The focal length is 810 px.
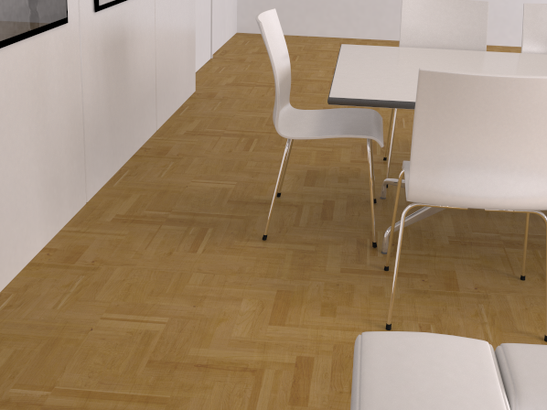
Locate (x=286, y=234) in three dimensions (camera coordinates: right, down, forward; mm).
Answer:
(59, 129, 3593)

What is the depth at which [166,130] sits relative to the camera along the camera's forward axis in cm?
511

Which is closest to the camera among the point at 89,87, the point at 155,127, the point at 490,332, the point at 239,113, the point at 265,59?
the point at 490,332

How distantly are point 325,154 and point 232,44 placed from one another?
12.4ft

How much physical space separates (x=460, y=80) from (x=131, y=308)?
1.40 meters

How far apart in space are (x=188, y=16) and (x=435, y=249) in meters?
3.04

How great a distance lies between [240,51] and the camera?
7806 mm

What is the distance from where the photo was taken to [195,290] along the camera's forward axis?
3077mm

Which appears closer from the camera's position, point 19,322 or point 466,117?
point 466,117

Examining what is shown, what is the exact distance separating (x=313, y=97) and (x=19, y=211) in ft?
10.8

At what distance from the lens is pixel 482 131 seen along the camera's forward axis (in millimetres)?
2538

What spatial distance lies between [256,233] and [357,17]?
18.5 feet

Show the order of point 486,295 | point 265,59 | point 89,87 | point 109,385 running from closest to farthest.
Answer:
point 109,385 → point 486,295 → point 89,87 → point 265,59

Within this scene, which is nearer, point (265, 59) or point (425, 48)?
point (425, 48)

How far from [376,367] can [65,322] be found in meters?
2.01

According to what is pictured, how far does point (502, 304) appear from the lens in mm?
3023

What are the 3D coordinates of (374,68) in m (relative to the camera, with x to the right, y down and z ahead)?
(0.44, -0.60, 3.50)

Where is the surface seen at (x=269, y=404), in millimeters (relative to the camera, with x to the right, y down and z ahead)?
(-10, 576, 2416)

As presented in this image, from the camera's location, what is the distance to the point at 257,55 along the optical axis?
7652mm

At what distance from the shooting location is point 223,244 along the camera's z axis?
3476 mm

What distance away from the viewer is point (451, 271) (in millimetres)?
3279

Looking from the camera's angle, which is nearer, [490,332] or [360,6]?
[490,332]

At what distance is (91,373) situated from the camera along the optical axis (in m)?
2.55
